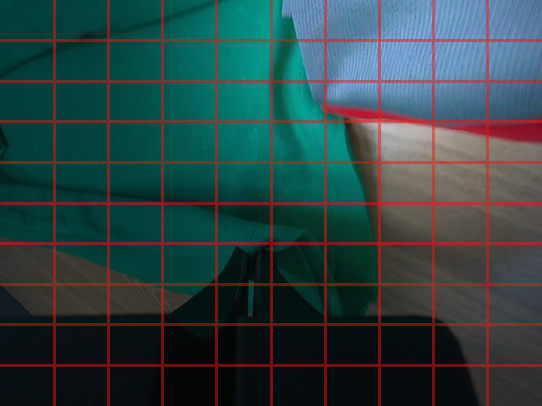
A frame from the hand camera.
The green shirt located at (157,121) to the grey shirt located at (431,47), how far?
0.174 metres
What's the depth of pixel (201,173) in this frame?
0.216 metres
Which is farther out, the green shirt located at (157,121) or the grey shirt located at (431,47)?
the green shirt
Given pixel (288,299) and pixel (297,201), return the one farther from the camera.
pixel (297,201)
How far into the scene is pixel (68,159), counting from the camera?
0.295 metres
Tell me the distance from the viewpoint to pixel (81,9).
0.212 metres
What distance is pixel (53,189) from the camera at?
0.315 metres
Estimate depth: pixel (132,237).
0.263 metres
